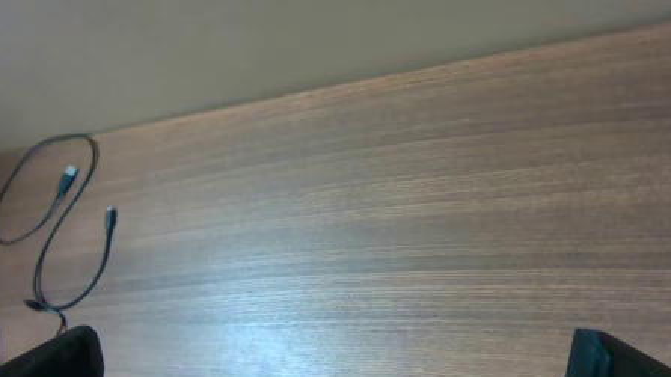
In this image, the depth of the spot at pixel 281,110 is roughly 23.4 inches.
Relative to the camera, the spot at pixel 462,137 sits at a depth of 18.5 inches.
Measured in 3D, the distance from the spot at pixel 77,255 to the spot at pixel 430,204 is 18.1 inches.
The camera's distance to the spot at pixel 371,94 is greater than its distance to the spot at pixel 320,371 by 4.8 inches.
